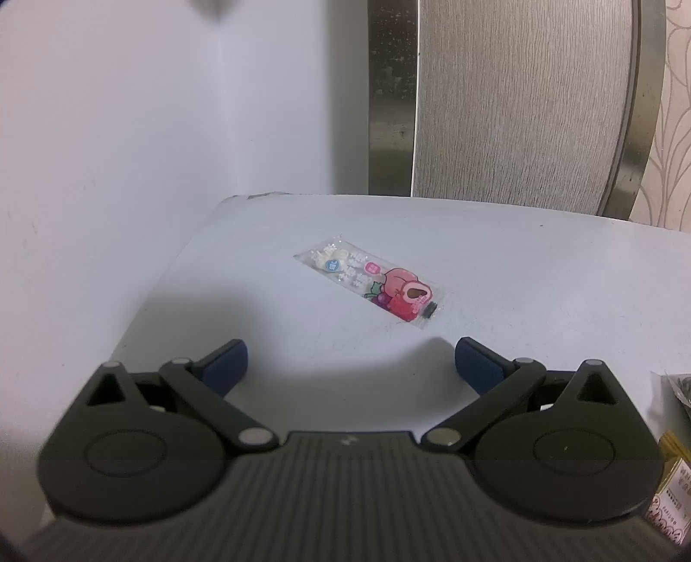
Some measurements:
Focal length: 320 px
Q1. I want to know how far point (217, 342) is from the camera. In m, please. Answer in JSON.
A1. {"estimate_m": 0.173}

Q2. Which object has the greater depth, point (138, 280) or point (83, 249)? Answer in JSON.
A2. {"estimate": "point (138, 280)"}

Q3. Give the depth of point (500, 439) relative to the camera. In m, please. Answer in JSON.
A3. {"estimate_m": 0.055}

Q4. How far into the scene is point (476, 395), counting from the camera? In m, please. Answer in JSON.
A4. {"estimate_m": 0.144}

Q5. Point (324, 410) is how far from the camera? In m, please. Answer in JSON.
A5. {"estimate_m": 0.141}

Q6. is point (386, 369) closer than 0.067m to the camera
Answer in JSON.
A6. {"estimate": false}

